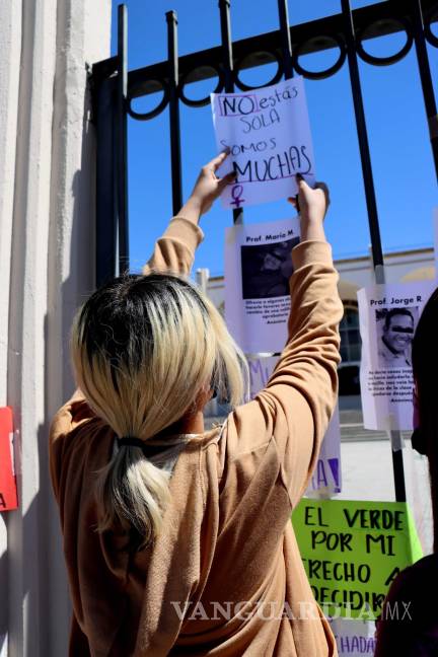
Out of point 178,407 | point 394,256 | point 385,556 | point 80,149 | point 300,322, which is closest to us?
point 178,407

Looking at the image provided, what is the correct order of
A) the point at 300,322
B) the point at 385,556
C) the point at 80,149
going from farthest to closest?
1. the point at 80,149
2. the point at 385,556
3. the point at 300,322

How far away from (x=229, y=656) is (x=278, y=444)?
0.38 m

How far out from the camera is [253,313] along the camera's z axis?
5.35 feet

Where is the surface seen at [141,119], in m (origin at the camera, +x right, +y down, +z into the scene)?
(-0.27, -0.74, 1.82)

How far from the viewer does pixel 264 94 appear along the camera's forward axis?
1.63 meters

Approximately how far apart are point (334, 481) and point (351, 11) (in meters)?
1.39

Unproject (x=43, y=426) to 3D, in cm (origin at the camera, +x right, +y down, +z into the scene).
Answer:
(-58, 32, 171)

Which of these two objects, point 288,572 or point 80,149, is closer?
point 288,572

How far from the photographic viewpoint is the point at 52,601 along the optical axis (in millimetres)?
1680

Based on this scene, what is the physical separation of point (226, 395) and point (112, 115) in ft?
4.31

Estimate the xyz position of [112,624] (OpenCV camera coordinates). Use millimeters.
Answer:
(-191, 528, 923)

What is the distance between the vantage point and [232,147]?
1.67 meters

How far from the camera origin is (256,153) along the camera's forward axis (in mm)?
1630

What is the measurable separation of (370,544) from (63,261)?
4.32ft

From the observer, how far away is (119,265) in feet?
6.05

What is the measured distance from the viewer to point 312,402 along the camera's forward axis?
3.40ft

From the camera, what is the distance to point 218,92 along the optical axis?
1698mm

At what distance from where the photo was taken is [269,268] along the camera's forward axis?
5.33ft

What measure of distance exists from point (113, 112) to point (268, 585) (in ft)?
5.50

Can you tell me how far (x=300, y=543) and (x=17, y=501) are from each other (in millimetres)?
914

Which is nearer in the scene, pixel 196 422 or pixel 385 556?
pixel 196 422

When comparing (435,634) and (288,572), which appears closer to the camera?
(435,634)
